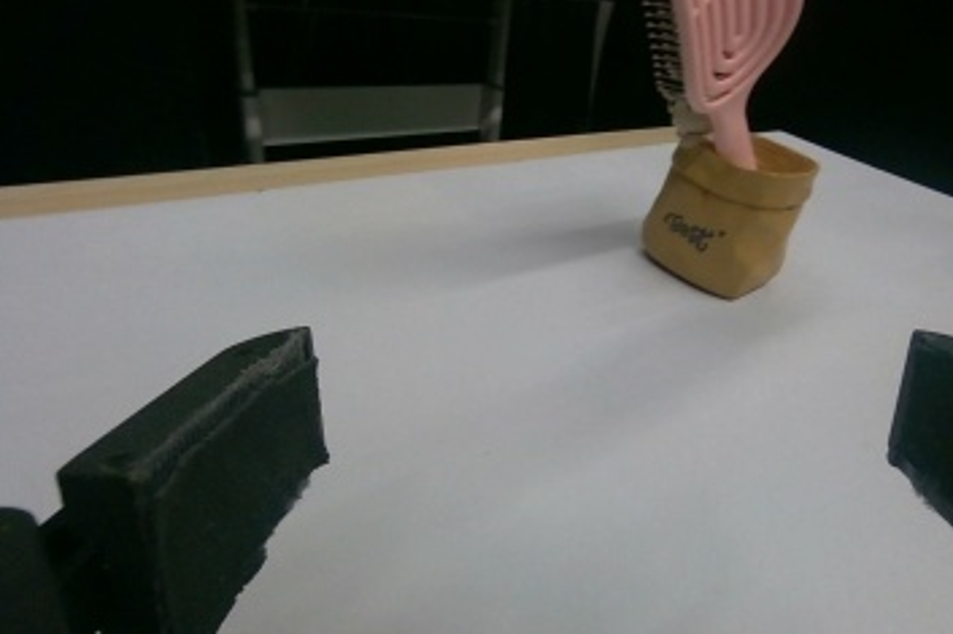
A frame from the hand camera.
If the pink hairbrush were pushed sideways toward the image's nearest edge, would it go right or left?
right
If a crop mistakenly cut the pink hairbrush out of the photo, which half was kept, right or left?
left
